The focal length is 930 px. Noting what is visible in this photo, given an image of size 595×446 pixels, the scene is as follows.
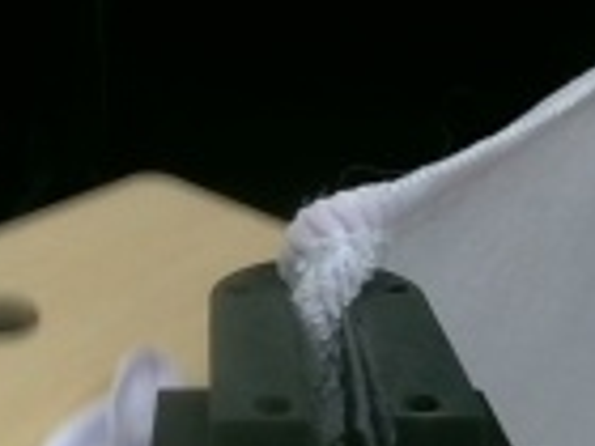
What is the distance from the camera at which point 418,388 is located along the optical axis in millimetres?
82

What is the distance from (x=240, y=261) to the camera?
0.68 meters

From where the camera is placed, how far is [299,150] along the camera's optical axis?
137.8cm

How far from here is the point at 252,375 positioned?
3.20 inches

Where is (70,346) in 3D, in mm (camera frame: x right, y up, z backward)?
(-136, -74, -537)

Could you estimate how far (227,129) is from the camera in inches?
56.38

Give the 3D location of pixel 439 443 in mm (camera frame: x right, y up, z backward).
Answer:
(12, -18, -77)

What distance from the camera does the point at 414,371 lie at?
8.6 cm

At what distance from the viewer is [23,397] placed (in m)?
0.49

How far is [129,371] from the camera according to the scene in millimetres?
488

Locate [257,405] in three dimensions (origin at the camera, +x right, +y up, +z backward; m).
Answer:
(-0.004, -0.015, -0.076)

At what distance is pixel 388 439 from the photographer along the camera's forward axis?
7.8cm
